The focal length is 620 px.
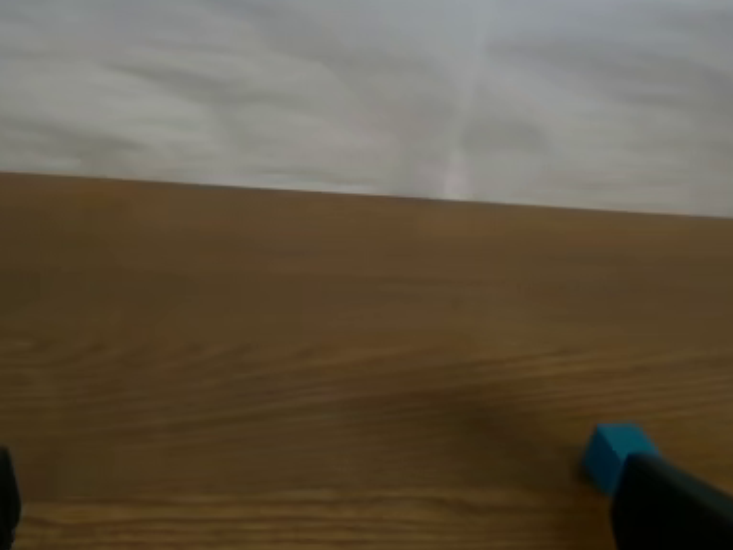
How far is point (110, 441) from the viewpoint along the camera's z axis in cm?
31.9

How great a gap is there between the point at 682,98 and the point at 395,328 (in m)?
0.452

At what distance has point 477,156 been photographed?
0.676 m

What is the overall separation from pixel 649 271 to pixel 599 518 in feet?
1.141

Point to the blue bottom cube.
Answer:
[613, 451]

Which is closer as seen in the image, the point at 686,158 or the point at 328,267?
the point at 328,267

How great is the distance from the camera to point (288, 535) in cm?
29.3

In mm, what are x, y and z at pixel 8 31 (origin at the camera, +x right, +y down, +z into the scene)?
(-313, -213, 508)

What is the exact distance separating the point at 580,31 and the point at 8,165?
576 millimetres

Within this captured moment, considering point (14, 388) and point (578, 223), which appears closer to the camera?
point (14, 388)

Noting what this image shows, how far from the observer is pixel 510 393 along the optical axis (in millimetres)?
417

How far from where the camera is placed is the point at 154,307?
0.429m

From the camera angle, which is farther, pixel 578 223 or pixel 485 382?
pixel 578 223

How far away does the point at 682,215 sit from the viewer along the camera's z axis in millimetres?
779

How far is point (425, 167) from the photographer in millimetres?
670

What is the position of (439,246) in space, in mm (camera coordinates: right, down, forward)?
(67, -27, 594)

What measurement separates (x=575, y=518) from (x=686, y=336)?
0.831 ft

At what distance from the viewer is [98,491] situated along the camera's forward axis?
0.291 m
